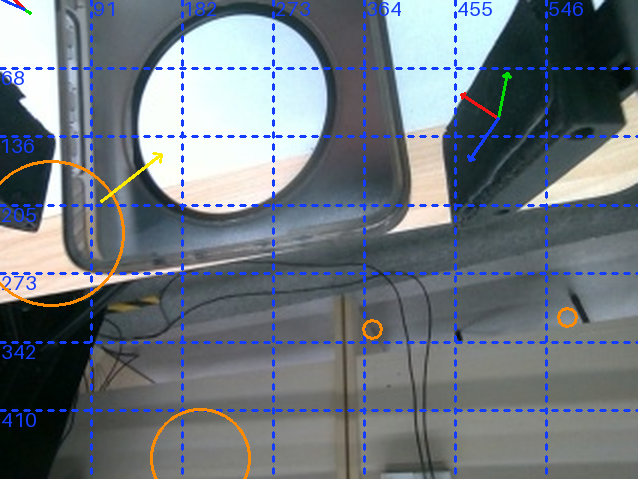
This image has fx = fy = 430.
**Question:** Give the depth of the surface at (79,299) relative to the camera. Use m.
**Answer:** 1.405 metres

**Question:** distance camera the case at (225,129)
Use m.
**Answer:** 0.233 metres

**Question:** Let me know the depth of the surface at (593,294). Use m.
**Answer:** 1.620 metres

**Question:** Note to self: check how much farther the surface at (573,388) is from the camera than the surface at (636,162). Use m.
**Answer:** 0.838 metres

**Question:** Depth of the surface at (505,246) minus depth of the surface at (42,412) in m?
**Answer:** 0.275 metres

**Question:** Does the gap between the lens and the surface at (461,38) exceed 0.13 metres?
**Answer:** yes

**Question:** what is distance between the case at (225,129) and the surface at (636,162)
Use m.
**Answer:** 0.251 metres

